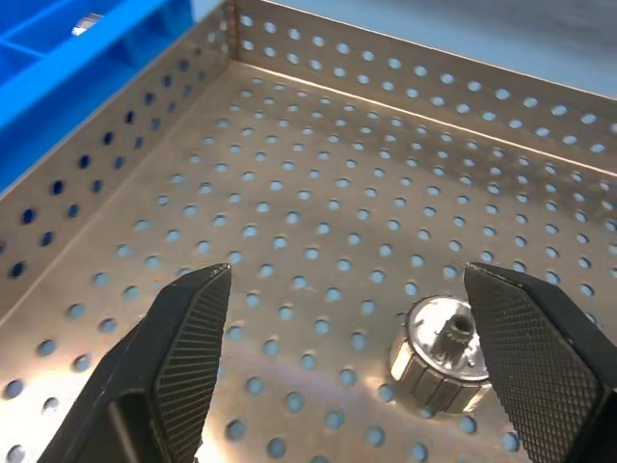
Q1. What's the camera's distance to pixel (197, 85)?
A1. ~10 in.

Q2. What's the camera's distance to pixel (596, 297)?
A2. ~7 in.

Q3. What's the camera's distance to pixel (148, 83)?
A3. ~8 in.

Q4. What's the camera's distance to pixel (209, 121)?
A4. ~9 in.

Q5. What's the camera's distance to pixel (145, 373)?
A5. ~2 in.

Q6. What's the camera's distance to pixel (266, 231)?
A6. ~8 in.

